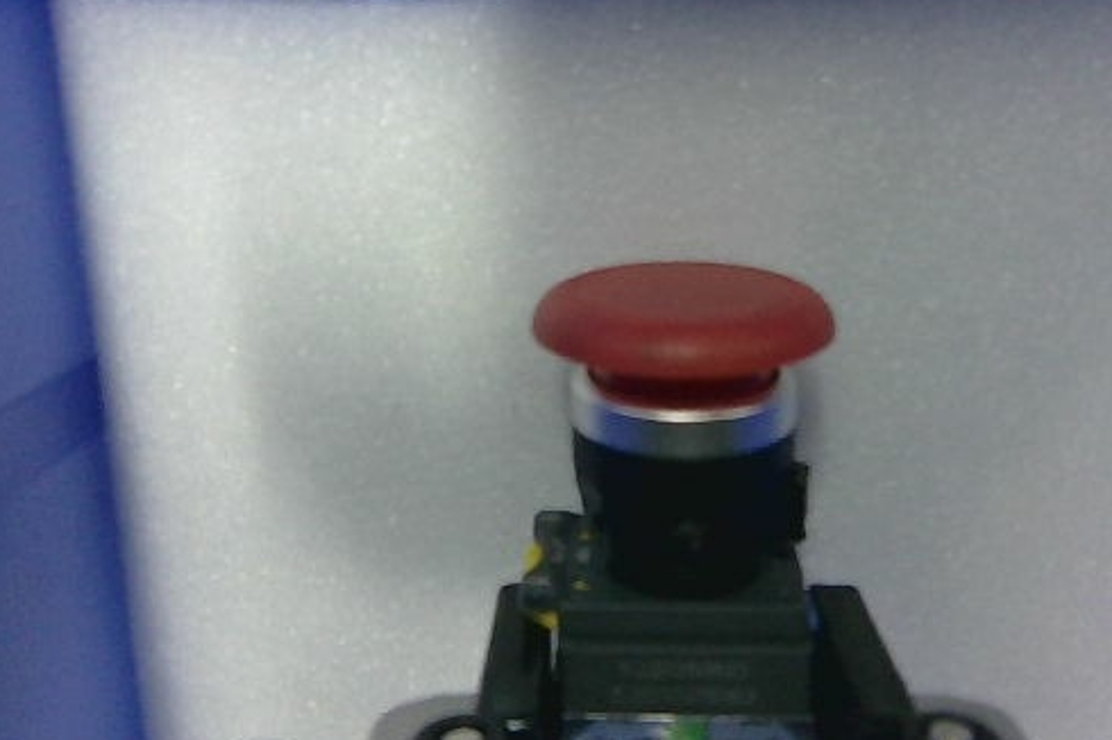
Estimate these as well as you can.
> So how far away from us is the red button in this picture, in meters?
0.126
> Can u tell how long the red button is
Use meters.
0.038
